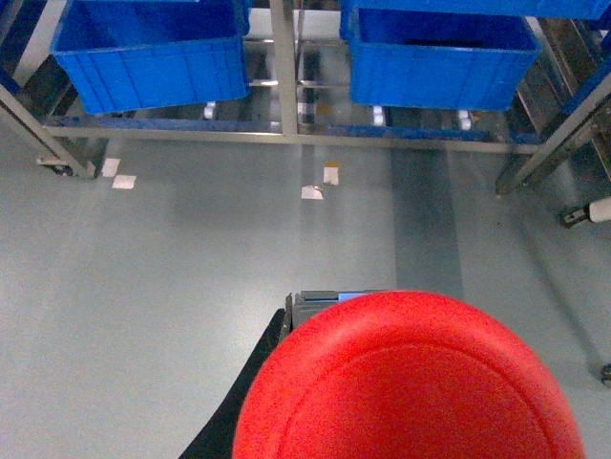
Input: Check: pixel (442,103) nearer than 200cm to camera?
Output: yep
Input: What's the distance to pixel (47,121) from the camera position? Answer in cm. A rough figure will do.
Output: 99cm
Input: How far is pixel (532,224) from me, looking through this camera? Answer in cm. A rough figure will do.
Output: 117cm
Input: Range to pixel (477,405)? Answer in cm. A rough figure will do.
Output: 7cm
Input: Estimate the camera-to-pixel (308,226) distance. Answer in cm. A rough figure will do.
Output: 116cm
